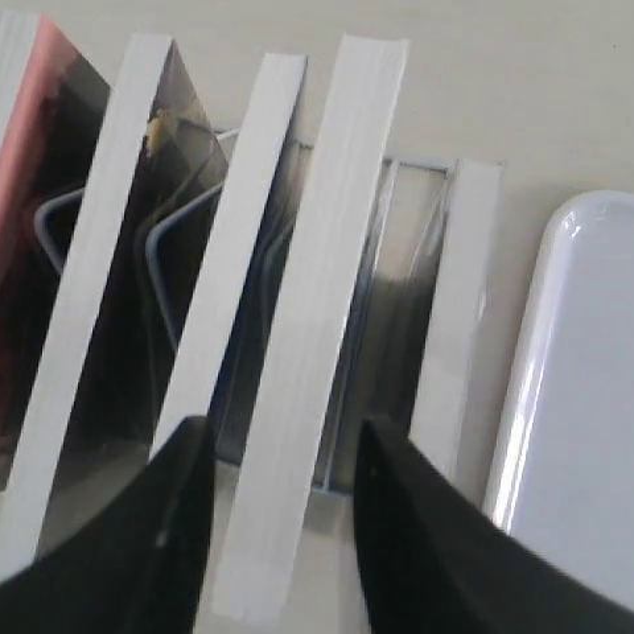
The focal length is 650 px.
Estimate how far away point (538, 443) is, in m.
0.347
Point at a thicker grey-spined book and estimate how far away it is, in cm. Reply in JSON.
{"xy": [326, 264], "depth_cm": 16.4}
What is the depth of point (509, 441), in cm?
34.3
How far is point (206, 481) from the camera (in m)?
0.105
